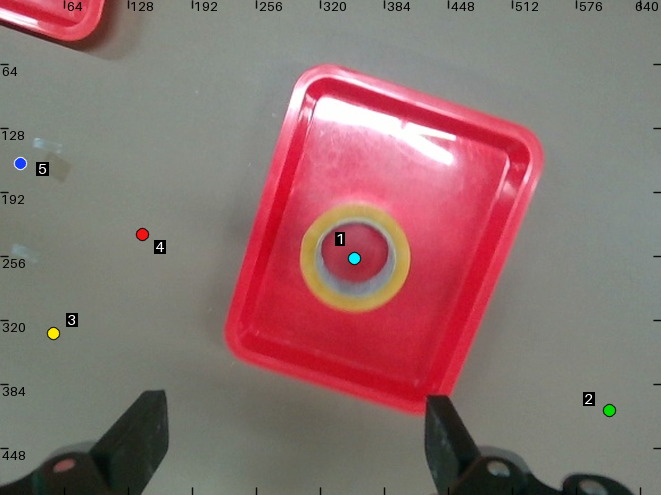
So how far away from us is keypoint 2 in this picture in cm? Maybe 51.8 cm.
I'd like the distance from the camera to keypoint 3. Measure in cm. Somewhere near 53.3 cm.
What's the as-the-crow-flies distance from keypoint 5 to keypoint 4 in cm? Around 16.0 cm.
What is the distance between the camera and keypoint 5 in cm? I'd say 49.6 cm.
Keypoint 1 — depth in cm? Maybe 49.9 cm.
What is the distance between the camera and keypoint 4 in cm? Maybe 50.5 cm.
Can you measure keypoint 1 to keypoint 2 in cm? My estimate is 35.5 cm.
